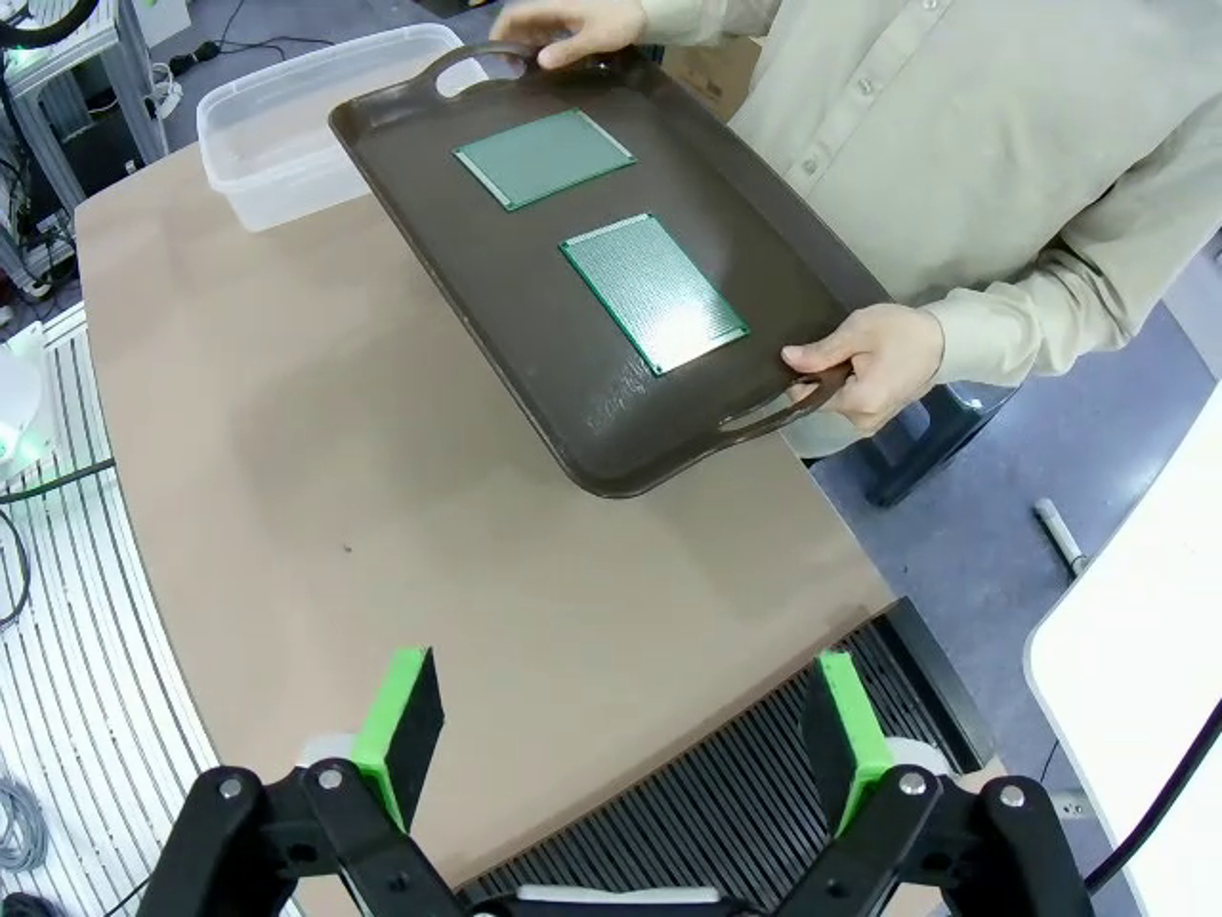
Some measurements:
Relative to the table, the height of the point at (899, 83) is 0.323 meters.
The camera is 0.571 meters above the table.
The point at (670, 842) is 0.020 meters above the table.
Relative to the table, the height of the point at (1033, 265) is 0.232 meters.
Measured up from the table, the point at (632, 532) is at 0.000 meters.
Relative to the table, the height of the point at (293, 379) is 0.000 meters.
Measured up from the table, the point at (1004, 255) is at 0.245 meters.
